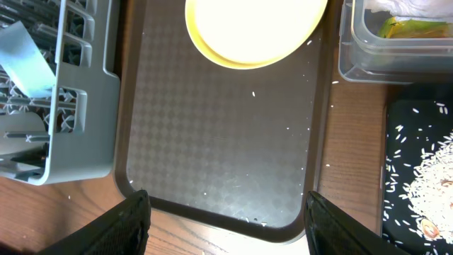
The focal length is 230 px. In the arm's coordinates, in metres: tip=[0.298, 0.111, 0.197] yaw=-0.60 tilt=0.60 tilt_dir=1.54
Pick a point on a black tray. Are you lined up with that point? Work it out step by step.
Black tray: at (219, 145)
Spot straight below the gripper: (283, 165)
Offset right in the image ≈ -0.085 m
Offset up in the image ≈ 0.023 m
Image right, in the arm's axes = (cos(yaw), sin(yaw)) = (cos(-0.60), sin(-0.60)) = (0.825, -0.565)
Image up, in the arm's axes = (-sin(yaw), cos(yaw)) = (0.565, 0.825)
Move = offset right × image right + offset up × image up = -0.085 × (0.825, -0.565) + 0.023 × (0.565, 0.825) = (-0.057, 0.067) m
Target = tip + move = (0.298, 0.111) + (-0.057, 0.067) = (0.241, 0.178) m
Distance to move = √((-0.057)² + 0.067²) = 0.088 m
Lined up (within 0.02 m)? 0.088 ≥ 0.02, so no
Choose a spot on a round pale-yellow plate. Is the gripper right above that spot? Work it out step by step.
Round pale-yellow plate: at (248, 32)
Spot straight below the gripper: (283, 165)
Offset right in the image ≈ -0.041 m
Offset up in the image ≈ 0.174 m
Image right, in the arm's axes = (cos(yaw), sin(yaw)) = (cos(-0.60), sin(-0.60)) = (0.825, -0.565)
Image up, in the arm's axes = (-sin(yaw), cos(yaw)) = (0.565, 0.825)
Move = offset right × image right + offset up × image up = -0.041 × (0.825, -0.565) + 0.174 × (0.565, 0.825) = (0.064, 0.167) m
Target = tip + move = (0.298, 0.111) + (0.064, 0.167) = (0.362, 0.278) m
Distance to move = √(0.064² + 0.167²) = 0.179 m
Lined up (within 0.02 m)? 0.179 ≥ 0.02, so no
